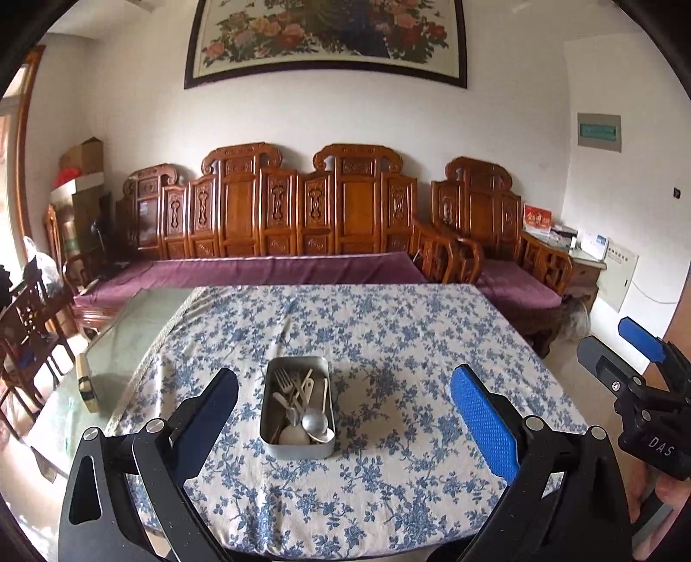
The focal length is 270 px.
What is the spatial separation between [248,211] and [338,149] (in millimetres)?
634

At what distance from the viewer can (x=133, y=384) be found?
0.46 meters

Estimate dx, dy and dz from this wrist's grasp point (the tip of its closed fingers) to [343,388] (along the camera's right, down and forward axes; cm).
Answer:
(-0.4, 16.0, 39.4)

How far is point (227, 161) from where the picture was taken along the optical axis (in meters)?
1.33

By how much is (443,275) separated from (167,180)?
1738 millimetres

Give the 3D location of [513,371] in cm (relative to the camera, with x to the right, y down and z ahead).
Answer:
(42.2, 19.2, 55.1)

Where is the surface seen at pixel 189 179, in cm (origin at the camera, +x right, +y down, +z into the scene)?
(-100.6, -74.0, 138.7)

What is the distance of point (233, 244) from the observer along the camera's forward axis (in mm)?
1479

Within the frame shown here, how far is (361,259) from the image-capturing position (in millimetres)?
1445

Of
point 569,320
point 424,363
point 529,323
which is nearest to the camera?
point 424,363

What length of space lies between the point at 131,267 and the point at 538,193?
293.9 cm

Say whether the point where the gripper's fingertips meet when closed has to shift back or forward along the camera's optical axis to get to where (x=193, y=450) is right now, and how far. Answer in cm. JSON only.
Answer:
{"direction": "back", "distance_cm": 6.1}

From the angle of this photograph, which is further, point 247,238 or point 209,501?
point 247,238

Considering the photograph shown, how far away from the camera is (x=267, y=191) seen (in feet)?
4.63

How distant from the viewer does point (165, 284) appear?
1145 mm

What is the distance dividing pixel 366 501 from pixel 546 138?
7.677 ft

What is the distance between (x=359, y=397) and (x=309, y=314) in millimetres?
330

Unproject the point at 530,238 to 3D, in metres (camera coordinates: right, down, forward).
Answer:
(1.224, -0.369, 1.417)

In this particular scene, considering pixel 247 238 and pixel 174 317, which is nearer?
pixel 174 317

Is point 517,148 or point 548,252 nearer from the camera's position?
point 548,252

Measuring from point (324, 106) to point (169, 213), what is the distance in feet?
3.86

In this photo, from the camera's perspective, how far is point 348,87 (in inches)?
47.82

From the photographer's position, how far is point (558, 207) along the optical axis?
5.073 ft

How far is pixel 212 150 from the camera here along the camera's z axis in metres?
1.32

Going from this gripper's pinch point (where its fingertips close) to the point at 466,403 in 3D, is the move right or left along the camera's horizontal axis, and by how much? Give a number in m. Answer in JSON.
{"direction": "right", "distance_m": 0.052}

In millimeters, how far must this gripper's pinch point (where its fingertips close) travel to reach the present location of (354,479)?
338

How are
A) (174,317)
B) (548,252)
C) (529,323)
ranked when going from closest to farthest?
(174,317) < (529,323) < (548,252)
